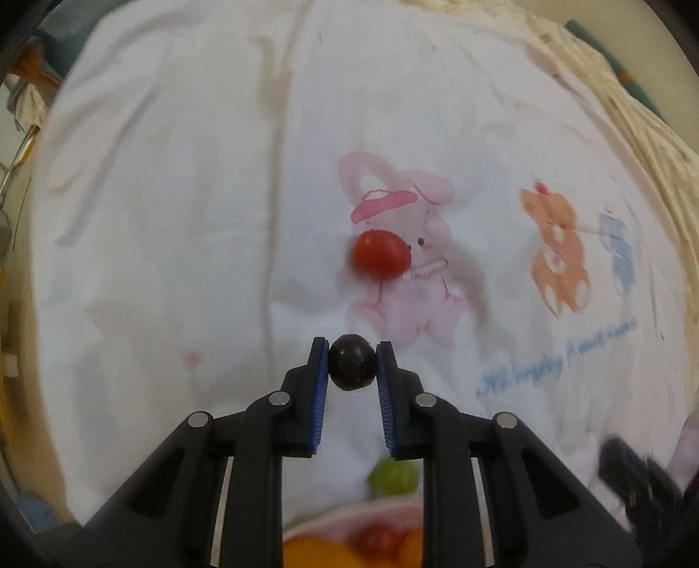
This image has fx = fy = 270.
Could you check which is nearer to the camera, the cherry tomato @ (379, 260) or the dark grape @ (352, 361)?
dark grape
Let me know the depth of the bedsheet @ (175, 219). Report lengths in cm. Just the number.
15.1
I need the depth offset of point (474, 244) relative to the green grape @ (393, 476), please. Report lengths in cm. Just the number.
5.6
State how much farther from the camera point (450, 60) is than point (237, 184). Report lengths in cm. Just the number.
8.0
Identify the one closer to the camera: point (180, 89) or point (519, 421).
point (519, 421)
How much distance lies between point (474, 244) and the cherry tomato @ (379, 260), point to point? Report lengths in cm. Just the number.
8.2
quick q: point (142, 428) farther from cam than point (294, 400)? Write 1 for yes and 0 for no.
1
